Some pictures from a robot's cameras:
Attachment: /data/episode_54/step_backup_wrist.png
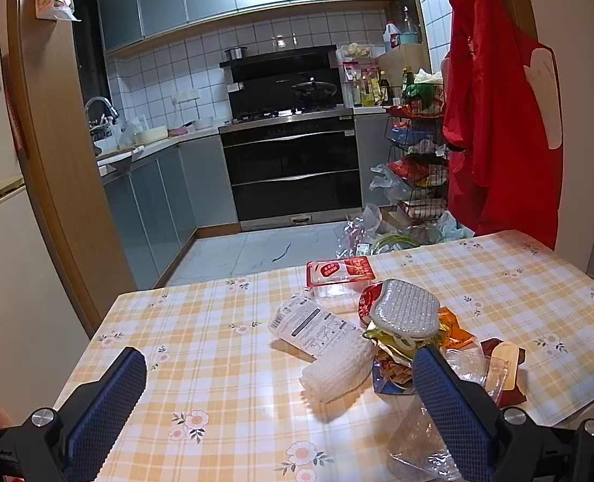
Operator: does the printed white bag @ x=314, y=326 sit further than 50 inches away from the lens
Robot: No
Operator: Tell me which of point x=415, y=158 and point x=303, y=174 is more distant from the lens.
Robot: point x=303, y=174
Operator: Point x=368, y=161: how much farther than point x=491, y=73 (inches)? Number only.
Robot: 58.3
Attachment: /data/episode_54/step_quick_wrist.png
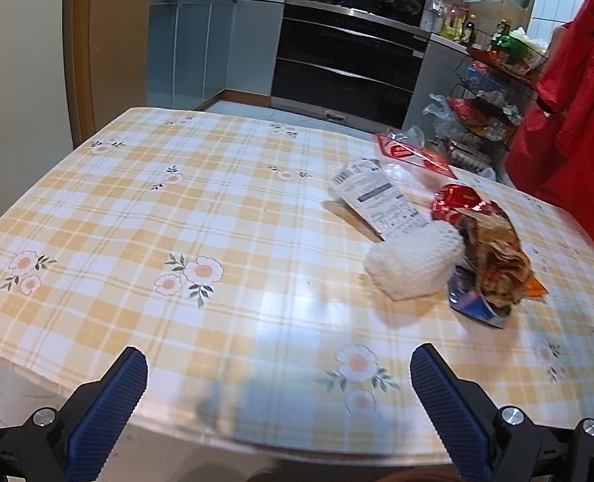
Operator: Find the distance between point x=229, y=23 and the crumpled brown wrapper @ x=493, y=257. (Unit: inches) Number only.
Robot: 82.4
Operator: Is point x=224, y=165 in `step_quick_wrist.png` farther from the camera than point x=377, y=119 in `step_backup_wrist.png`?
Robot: No
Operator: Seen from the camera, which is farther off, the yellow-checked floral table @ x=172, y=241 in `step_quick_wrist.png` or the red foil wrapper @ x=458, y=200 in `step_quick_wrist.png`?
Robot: red foil wrapper
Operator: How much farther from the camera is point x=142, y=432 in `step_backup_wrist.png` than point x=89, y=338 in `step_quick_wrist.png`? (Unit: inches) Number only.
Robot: 6.9
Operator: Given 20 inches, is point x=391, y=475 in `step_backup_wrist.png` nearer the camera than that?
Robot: Yes
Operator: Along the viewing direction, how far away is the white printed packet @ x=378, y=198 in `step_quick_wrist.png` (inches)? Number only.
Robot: 17.7
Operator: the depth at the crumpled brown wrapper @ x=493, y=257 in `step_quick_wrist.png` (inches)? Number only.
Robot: 11.7
